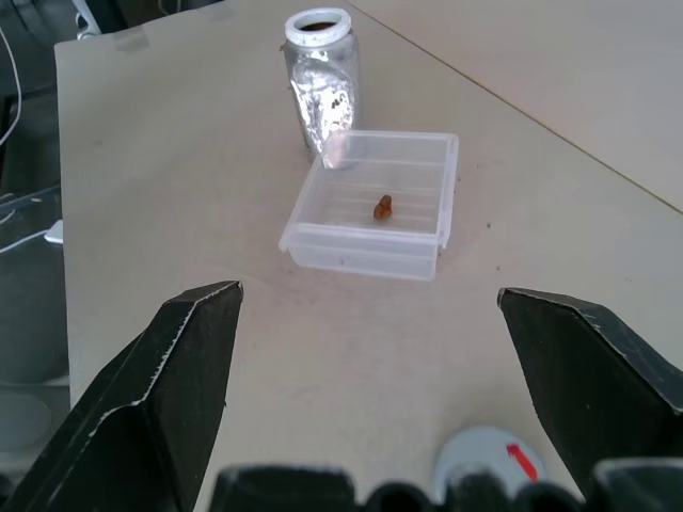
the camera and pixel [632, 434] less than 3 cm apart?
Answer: No.
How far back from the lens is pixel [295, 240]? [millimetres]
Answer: 263
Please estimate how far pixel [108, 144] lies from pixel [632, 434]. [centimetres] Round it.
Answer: 46
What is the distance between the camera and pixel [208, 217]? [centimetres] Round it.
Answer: 33
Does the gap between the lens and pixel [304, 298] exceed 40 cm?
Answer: No.
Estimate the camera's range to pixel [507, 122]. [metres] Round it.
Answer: 0.36
